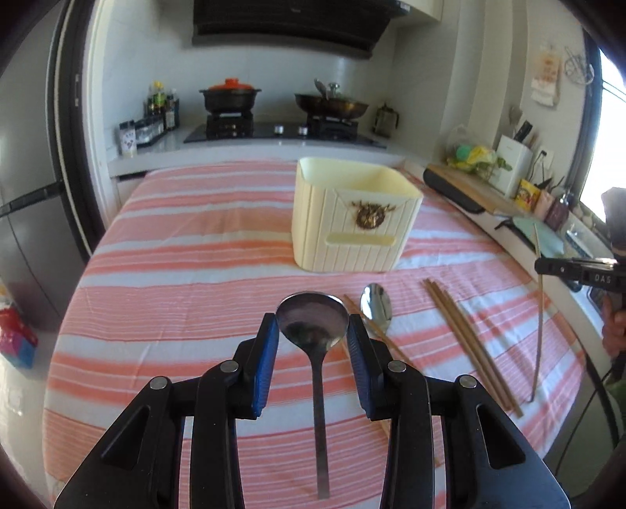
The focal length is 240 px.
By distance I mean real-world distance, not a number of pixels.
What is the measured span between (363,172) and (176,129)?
0.946m

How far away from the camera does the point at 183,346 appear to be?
0.216 metres

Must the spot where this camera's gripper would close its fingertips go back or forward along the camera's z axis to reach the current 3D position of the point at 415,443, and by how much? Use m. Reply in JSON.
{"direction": "back", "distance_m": 0.090}

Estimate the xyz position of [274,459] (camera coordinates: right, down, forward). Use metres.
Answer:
(-0.030, 0.165, 0.146)

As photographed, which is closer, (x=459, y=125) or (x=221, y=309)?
(x=221, y=309)

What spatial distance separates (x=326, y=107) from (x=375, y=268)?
745mm

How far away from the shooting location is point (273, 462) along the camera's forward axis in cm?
14.4

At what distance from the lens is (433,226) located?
1.605 feet

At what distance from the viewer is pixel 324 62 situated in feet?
3.100

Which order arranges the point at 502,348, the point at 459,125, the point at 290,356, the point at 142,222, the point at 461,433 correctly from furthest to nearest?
the point at 459,125
the point at 142,222
the point at 502,348
the point at 290,356
the point at 461,433

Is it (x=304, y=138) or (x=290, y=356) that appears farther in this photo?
(x=304, y=138)

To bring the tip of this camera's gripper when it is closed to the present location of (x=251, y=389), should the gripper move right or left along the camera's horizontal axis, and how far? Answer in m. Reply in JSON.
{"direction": "left", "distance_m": 0.018}

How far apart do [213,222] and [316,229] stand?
0.206 meters

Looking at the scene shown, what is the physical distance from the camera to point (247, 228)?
15.37 inches

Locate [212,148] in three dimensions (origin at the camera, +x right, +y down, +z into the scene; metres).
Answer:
(-0.283, -0.318, 0.603)

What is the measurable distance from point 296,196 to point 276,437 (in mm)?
294

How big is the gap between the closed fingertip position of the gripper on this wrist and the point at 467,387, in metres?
0.090

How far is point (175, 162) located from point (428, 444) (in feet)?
2.514

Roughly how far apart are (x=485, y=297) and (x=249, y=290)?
0.375m

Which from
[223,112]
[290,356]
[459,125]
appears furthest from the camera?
[459,125]

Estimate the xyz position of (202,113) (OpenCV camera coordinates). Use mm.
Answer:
(-539, -720, 955)

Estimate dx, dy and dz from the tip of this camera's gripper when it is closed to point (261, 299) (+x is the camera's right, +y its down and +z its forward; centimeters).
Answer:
(-5.9, 1.3, 15.2)

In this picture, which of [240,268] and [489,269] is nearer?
[240,268]

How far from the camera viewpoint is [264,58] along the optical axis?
2.833ft

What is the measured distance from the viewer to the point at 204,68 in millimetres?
805

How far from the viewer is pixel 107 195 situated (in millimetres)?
526

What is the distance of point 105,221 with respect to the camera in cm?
54.8
